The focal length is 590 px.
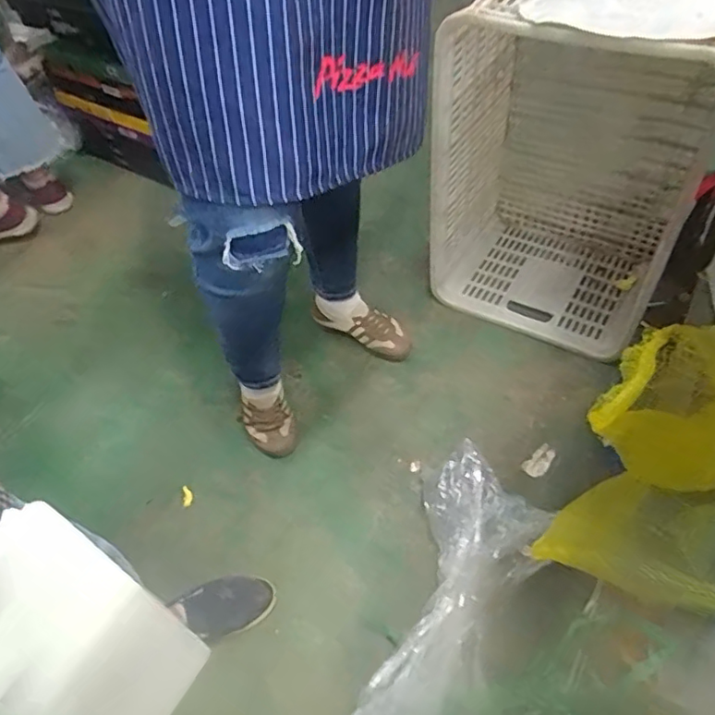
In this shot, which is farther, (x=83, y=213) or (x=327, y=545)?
(x=83, y=213)

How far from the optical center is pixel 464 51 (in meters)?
1.090

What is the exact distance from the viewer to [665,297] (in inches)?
51.56

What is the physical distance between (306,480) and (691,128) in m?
0.996

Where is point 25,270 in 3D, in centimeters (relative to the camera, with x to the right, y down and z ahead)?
(-94.7, -24.6, 171.0)

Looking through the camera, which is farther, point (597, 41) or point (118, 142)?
point (118, 142)

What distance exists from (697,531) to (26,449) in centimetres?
118.3

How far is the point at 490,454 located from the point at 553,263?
56.9 centimetres

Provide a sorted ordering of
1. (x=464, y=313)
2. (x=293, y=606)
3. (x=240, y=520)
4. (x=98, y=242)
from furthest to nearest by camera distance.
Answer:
1. (x=98, y=242)
2. (x=464, y=313)
3. (x=240, y=520)
4. (x=293, y=606)

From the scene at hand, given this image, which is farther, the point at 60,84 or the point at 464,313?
the point at 60,84

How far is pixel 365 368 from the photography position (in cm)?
126.5

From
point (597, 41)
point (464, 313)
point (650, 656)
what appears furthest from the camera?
point (464, 313)

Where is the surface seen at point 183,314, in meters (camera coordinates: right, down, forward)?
(-0.415, -0.100, 1.422)

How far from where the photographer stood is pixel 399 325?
1.343 metres

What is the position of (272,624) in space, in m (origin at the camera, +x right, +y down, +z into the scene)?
(-0.137, 0.436, 0.948)

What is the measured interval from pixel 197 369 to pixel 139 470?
265 mm

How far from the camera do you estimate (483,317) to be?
4.425 feet

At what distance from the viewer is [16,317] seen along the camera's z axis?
1519 millimetres

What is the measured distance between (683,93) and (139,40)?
93.9 centimetres

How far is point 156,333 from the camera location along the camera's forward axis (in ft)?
4.609

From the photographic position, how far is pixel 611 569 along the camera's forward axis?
2.143 feet

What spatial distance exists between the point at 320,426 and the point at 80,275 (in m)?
0.960

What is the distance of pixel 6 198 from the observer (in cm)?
168.6
